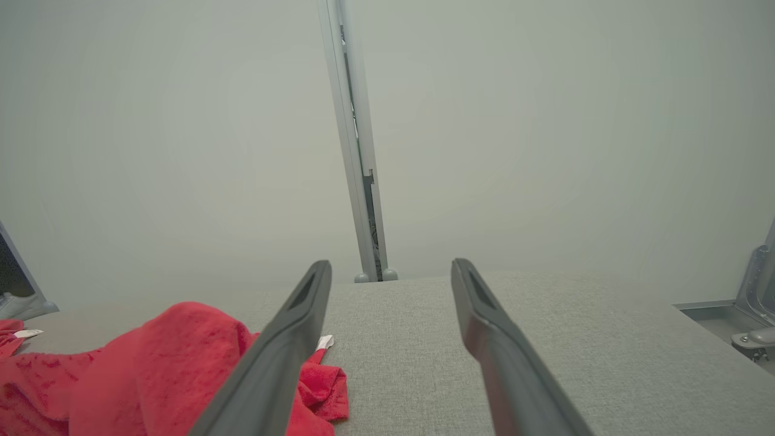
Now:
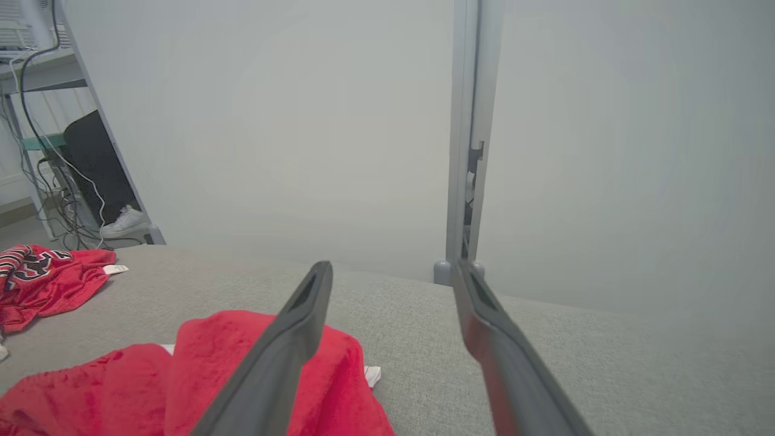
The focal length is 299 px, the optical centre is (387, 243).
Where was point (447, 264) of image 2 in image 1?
[365, 276]
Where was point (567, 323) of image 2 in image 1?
[447, 282]
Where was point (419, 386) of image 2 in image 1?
[342, 340]
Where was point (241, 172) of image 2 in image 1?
[151, 228]
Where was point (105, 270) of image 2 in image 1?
[17, 335]
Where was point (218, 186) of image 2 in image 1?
[126, 246]
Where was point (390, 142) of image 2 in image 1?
[296, 179]
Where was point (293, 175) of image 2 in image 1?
[208, 222]
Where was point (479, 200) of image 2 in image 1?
[379, 218]
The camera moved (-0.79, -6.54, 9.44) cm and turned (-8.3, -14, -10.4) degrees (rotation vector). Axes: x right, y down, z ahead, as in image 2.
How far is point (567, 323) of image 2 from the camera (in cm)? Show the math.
In image 1: (447, 282)
Lens distortion: small
With the camera's turn undone = (447, 282) rotated by (8.3, 14, 10.4) degrees = (522, 258)
Disparity in y = 258 - 323 = -65 px
Pixels from centre = 258 - 243 = 15 px
Depth = (focal length * move down - pixels from centre * move ahead) / disparity = (299 * (-6.54) - 15 * 9.44) / (-65) = (-1955.46 - 141.6) / (-65) = -2097.06 / (-65) = 32.3 cm
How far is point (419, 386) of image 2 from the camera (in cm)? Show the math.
In image 1: (342, 340)
Lens distortion: small
With the camera's turn undone = (342, 340) rotated by (8.3, 14, 10.4) degrees = (403, 290)
Disparity in y = 290 - 386 = -96 px
Pixels from centre = 290 - 243 = 47 px
Depth = (focal length * move down - pixels from centre * move ahead) / disparity = (299 * (-6.54) - 47 * 9.44) / (-96) = (-1955.46 - 443.68) / (-96) = -2399.14 / (-96) = 25.0 cm
